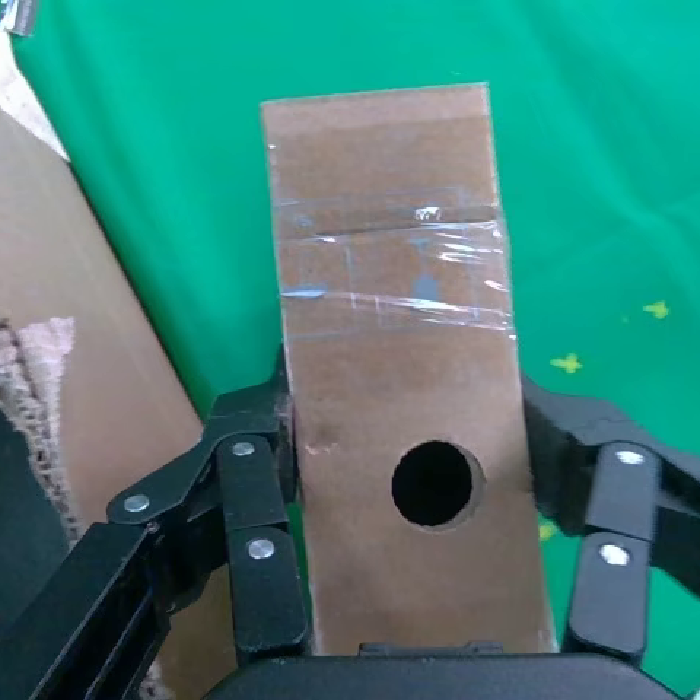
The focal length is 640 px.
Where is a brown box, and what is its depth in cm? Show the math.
Location: (426, 579)
Opposite edges: (292, 388), (517, 365)
Size in pixels = sqrt((517 - 292)^2 + (388 - 365)^2) = 226 px
Real size ≈ 5.0 cm
Distance = focal length * real size / size in pixels = 640 * 5.0 / 226 = 14.2 cm
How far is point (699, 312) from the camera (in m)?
0.394
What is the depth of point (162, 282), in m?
0.374
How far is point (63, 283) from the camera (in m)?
0.256
